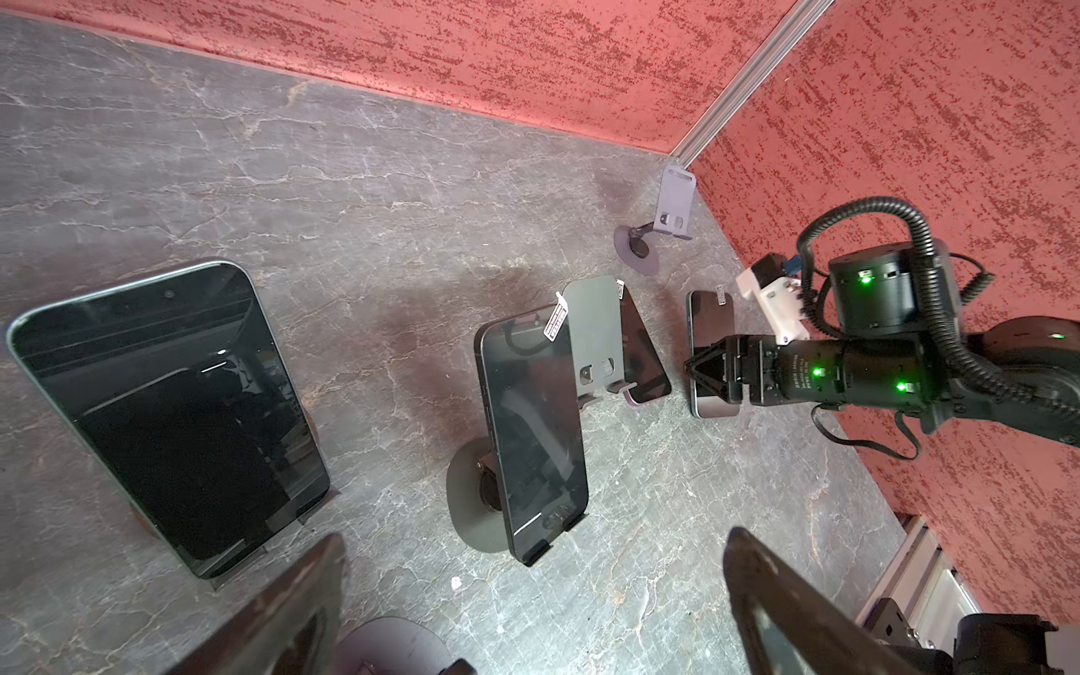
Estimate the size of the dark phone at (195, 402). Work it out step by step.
Physical span ≈ 14.2 cm
Edges: (110, 289), (287, 524)
Span in the image = sqrt((287 - 110)^2 + (524 - 289)^2) = 294 px
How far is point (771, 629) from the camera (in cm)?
8.1
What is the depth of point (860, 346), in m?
0.323
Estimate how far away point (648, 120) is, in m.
0.716
